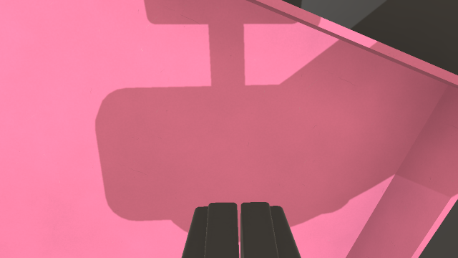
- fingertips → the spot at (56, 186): 13.4 centimeters
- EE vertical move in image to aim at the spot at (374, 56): up
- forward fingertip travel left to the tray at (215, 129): 9.3 centimeters
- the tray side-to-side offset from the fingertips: left by 0.9 centimeters
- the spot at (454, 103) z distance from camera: 17.5 centimeters
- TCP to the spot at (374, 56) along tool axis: 10.1 centimeters
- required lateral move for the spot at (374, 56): right
